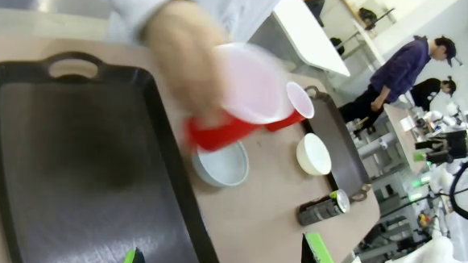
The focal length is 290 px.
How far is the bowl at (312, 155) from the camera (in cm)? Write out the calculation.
True span ≈ 10.4 cm
Edges: (303, 137), (322, 174)
Apparent span = √((322 − 303)² + (174 − 137)²) = 42 px
Distance = focal length × true span / apparent span = 290 × 10.4 / 42 = 71.8 cm
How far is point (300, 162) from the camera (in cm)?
70.0
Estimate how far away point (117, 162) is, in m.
0.418
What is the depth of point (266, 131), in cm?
70.1
